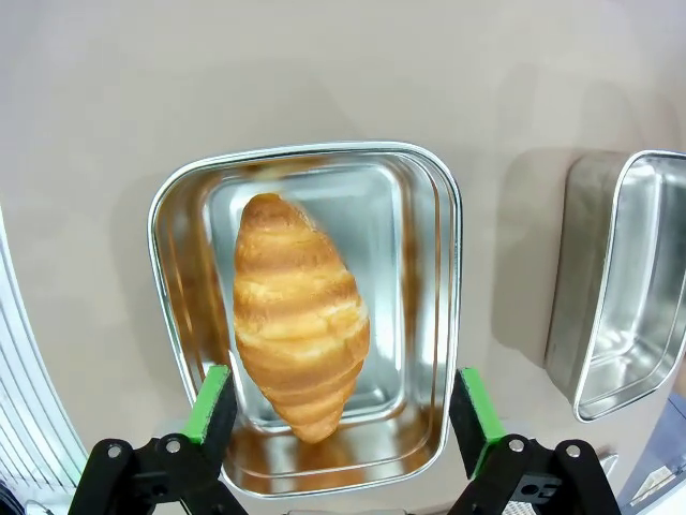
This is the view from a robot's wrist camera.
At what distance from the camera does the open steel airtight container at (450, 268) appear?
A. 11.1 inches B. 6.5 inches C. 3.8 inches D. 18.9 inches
B
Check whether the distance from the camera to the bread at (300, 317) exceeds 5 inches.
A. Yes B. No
A
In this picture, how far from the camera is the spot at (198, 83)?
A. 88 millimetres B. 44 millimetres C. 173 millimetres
C
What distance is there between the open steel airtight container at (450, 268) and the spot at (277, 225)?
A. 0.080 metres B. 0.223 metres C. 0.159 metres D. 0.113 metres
A
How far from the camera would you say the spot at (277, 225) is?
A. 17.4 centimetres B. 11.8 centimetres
A
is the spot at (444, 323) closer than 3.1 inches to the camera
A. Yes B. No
B
